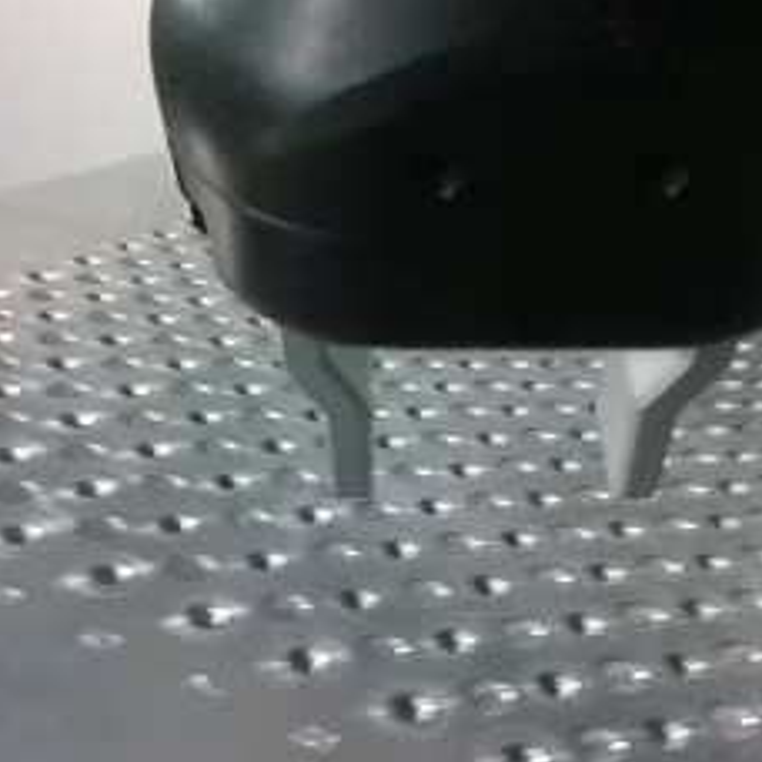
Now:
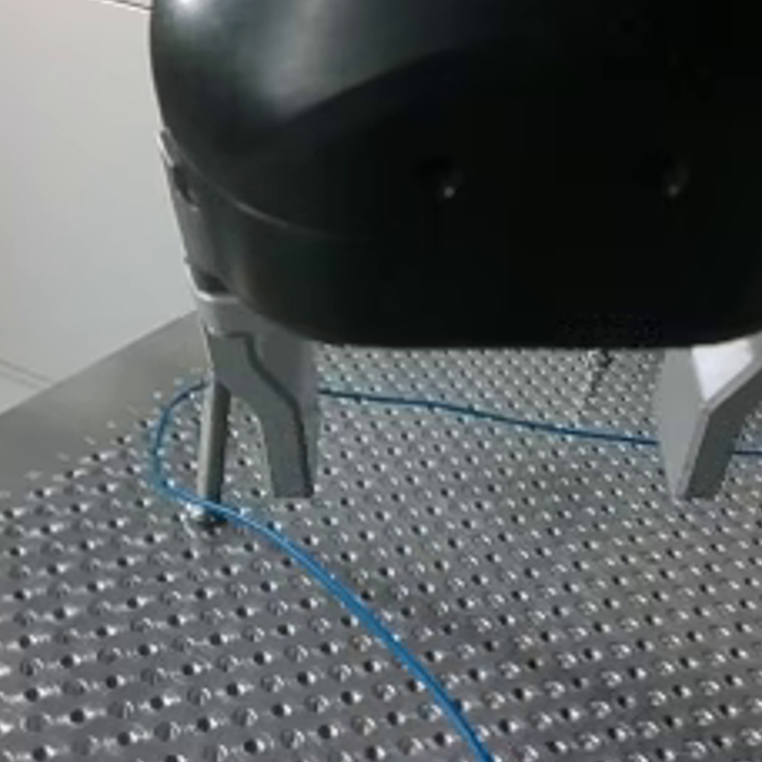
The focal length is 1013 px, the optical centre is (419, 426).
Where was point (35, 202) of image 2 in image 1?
[50, 155]
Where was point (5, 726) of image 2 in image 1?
[108, 485]
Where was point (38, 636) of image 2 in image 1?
[146, 386]
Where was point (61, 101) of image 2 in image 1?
[85, 41]
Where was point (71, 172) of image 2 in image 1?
[92, 120]
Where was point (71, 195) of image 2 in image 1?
[91, 146]
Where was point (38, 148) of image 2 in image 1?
[56, 95]
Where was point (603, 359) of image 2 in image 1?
out of view
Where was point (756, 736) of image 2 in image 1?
out of view
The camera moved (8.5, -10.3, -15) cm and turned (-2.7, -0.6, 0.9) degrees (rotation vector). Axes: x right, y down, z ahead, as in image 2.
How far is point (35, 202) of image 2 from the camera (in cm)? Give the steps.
In image 1: (50, 155)
Lens distortion: small
Without the rotation = (50, 155) rotated by (2.7, 0.6, -0.9) degrees = (52, 110)
Parallax in y = 110 - 202 = -92 px
Pixels from centre = 110 - 426 = -316 px
Depth = (focal length * move down - pixels from centre * move ahead) / parallax = (1013 * (-10.3) - (-316) * (-15)) / (-92) = (-10433.9 - 4740) / (-92) = -15173.9 / (-92) = 164.9 cm
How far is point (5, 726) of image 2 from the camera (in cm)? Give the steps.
In image 1: (108, 485)
Lens distortion: small
Without the rotation = (108, 485) rotated by (2.7, 0.6, -0.9) degrees = (121, 442)
Parallax in y = 442 - 726 = -284 px
Pixels from centre = 442 - 426 = 16 px
Depth = (focal length * move down - pixels from centre * move ahead) / parallax = (1013 * (-10.3) - 16 * (-15)) / (-284) = (-10433.9 - (-240)) / (-284) = -10193.9 / (-284) = 35.9 cm
